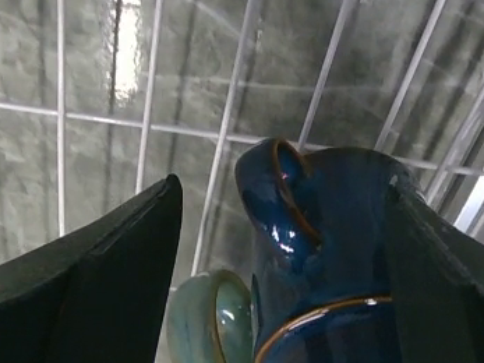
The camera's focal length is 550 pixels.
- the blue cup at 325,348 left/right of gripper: Right
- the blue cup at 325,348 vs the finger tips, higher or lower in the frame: Lower
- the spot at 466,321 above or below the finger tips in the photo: Below
